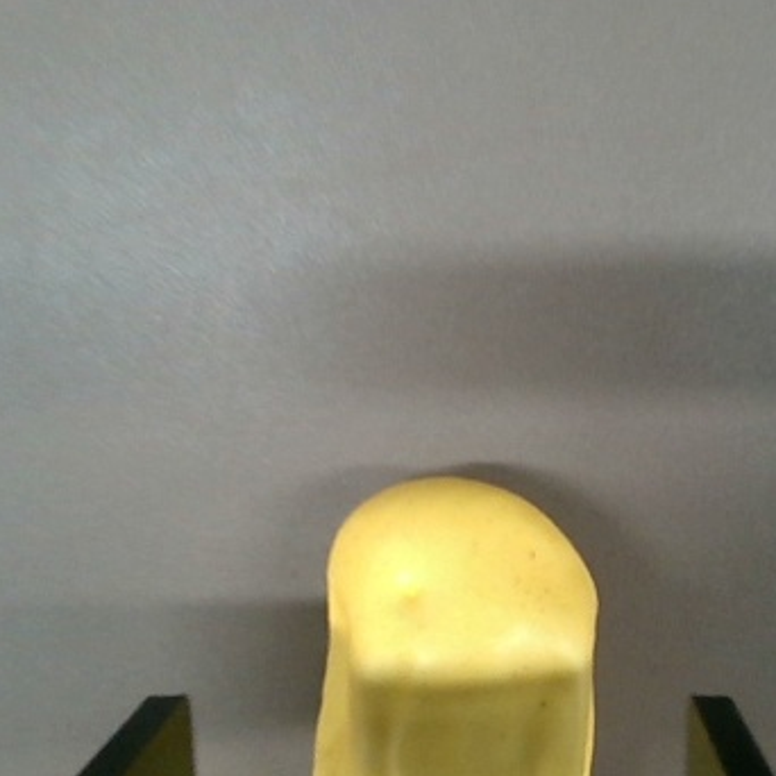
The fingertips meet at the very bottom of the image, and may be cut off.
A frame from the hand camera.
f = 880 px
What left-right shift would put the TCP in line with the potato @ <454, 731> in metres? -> right by 0.003
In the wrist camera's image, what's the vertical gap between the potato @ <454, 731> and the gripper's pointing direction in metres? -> up by 0.007
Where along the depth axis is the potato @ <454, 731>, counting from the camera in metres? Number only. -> 0.160
